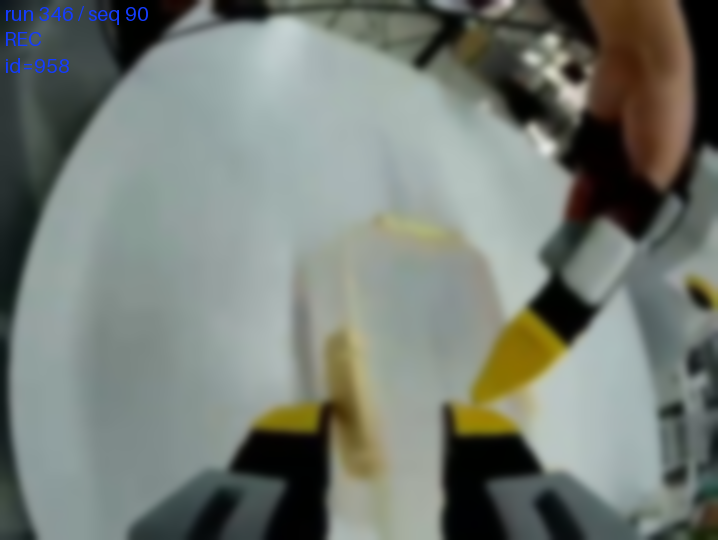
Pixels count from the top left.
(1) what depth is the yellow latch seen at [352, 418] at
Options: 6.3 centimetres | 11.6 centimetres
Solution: 11.6 centimetres
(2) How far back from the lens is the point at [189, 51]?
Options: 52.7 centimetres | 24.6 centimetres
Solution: 24.6 centimetres
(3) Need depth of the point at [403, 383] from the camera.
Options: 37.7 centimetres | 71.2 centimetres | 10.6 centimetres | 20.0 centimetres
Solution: 20.0 centimetres
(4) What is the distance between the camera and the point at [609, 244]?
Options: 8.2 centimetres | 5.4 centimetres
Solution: 8.2 centimetres
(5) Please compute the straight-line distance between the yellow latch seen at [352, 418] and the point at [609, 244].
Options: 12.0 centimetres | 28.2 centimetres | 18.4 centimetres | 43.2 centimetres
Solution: 12.0 centimetres
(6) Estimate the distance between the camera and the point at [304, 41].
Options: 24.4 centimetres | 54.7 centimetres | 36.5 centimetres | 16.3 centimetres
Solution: 36.5 centimetres
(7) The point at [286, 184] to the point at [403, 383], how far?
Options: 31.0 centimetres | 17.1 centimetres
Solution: 17.1 centimetres
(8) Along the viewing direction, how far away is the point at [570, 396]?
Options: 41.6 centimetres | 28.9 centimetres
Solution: 28.9 centimetres
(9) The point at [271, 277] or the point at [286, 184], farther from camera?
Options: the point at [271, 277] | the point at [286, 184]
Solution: the point at [286, 184]
